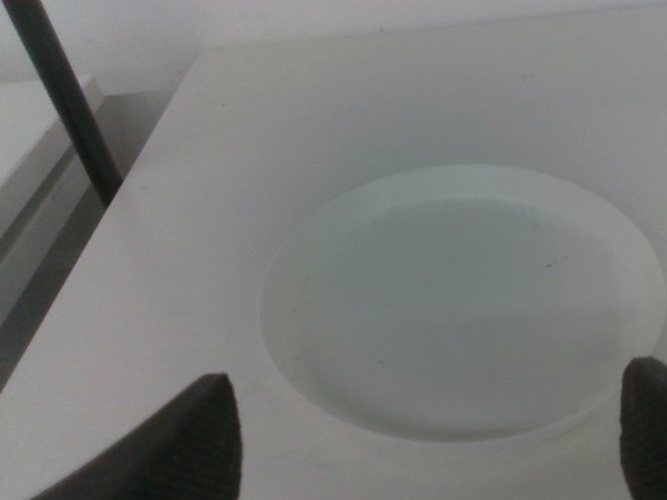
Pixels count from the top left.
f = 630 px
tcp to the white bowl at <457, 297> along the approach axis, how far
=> 17.8 cm.
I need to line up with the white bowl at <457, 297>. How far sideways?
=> Right: 1.7 cm.
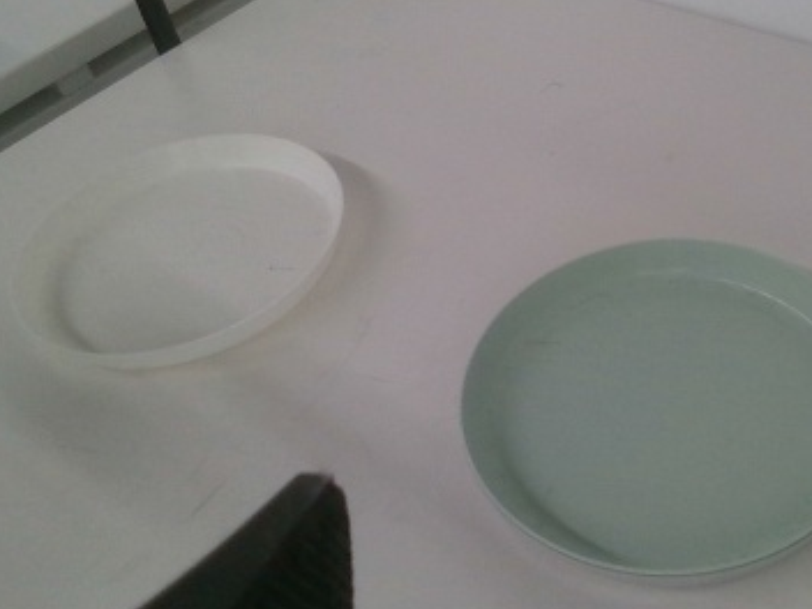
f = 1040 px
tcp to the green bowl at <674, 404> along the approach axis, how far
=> 32.4 cm.
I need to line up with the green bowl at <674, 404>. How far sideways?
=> Right: 5.3 cm.
